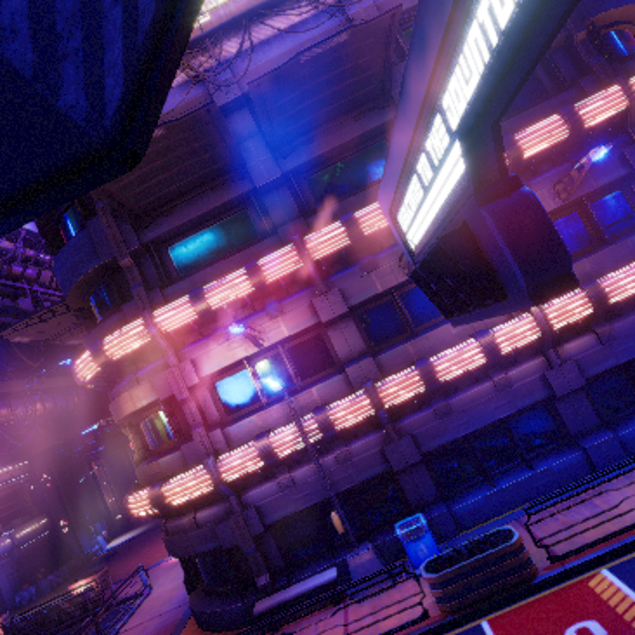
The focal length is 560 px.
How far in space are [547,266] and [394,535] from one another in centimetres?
1461

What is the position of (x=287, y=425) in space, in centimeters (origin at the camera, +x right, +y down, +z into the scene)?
(-94, 306, 1604)

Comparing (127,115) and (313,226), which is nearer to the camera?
(127,115)

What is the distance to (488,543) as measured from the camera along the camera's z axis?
12591 millimetres

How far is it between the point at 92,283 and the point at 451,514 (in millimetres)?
13310

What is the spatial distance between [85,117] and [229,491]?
15.1 m

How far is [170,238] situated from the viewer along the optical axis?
17707 mm

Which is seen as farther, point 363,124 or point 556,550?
point 363,124

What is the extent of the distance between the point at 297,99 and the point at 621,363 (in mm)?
11740

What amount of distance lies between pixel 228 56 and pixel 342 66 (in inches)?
189

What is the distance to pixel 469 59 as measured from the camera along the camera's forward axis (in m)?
2.69

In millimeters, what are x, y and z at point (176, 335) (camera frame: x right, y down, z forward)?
(-4344, 521, 16589)

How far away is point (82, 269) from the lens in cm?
1756

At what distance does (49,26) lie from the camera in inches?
74.0

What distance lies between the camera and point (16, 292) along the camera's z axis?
2797cm

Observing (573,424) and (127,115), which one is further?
(573,424)

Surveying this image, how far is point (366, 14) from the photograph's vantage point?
1726 cm

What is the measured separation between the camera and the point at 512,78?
272 centimetres

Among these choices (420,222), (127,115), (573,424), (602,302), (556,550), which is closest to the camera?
(127,115)

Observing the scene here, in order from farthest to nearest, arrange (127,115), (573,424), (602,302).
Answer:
(573,424) > (602,302) > (127,115)

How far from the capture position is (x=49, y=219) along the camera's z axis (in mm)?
19019

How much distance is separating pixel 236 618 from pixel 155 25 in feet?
56.8

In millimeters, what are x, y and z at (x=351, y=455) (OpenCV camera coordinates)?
(905, 3963, 16521)
